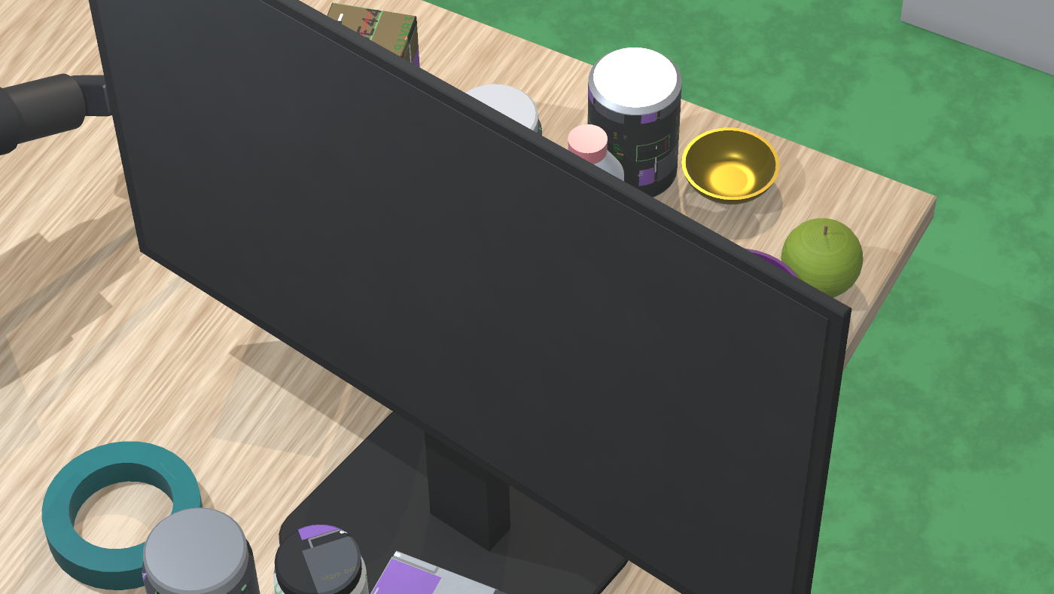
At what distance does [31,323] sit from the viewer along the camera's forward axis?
1.929 metres

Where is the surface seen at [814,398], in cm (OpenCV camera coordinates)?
(16.0, 5.6, 136.7)

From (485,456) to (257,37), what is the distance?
34.0 cm

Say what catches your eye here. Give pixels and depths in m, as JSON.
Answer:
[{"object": "bowl", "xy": [730, 165], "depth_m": 2.021}, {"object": "monitor", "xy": [480, 310], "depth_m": 1.541}]

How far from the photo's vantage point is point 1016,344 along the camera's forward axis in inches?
119.66

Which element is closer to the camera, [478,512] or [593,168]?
[593,168]

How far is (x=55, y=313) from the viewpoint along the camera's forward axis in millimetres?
1935

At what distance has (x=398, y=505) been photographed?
1804 mm

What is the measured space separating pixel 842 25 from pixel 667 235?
210.0 cm

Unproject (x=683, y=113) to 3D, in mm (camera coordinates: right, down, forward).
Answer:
(132, -154, 2065)

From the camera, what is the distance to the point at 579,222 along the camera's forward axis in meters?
1.405

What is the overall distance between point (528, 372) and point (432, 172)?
157mm

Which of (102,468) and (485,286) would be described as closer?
(485,286)

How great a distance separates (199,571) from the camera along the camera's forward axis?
63.47 inches

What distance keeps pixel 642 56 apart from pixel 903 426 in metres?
1.126

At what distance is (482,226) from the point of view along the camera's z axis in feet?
4.838

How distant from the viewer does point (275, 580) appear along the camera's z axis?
1.626m

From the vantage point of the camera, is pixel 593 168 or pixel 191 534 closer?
pixel 593 168
